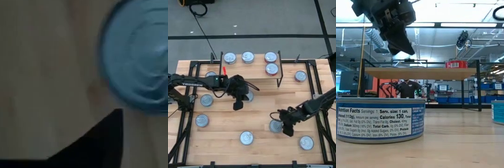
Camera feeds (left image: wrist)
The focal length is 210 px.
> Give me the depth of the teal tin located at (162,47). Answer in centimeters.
12.9 cm from the camera.
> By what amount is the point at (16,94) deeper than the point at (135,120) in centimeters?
7.0 cm.
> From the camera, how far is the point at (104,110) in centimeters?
Approximately 18.6 cm.
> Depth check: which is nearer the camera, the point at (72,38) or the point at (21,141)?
The point at (72,38).
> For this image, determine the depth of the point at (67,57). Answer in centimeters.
20.5 cm.
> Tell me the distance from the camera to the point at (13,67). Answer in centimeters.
About 24.2 cm from the camera.
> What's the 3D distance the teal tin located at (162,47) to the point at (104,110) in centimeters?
About 8.1 cm apart.
